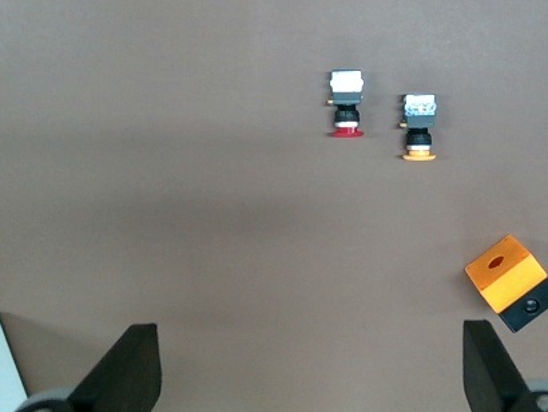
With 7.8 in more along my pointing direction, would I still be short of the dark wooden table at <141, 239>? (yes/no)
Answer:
not in view
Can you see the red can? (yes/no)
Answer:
no
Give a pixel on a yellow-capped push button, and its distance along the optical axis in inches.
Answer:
<419, 127>, 23.4 in
